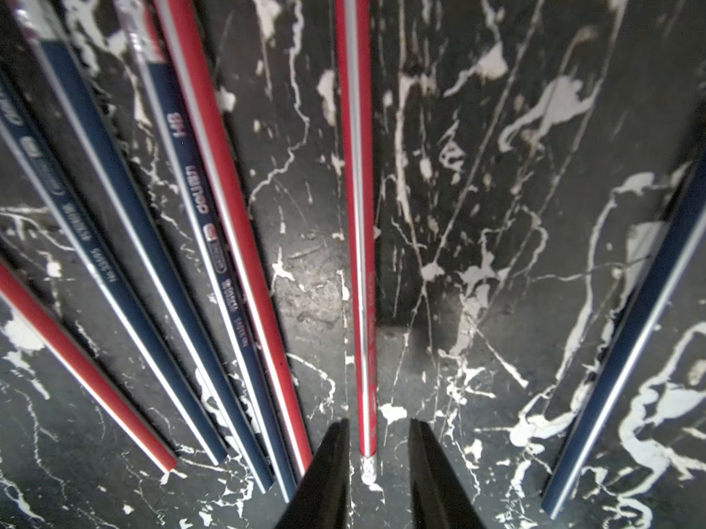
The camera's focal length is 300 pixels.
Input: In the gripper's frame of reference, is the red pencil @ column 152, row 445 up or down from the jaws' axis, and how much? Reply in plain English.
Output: For the arm to point straight at the red pencil @ column 152, row 445, its up/down shift in the gripper's own frame is 4.2 cm down.
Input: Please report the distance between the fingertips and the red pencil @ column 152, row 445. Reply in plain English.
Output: The distance from the fingertips to the red pencil @ column 152, row 445 is 11.7 cm.
